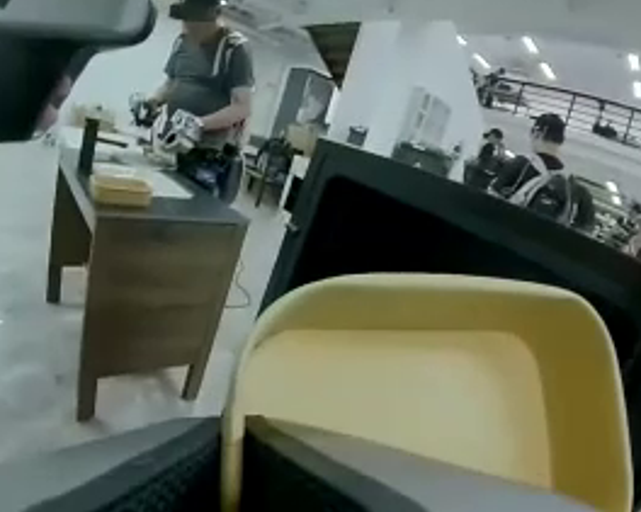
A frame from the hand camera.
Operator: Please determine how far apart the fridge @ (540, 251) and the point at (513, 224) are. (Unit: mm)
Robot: Estimated: 30 millimeters.
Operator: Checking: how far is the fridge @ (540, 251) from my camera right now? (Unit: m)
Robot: That's 0.283 meters.
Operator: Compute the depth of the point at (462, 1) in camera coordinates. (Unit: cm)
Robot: 318.8 centimeters, roughly.
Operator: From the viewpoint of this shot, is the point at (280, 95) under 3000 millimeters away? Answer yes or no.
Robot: No.
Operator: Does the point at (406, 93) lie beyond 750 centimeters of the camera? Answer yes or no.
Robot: No.
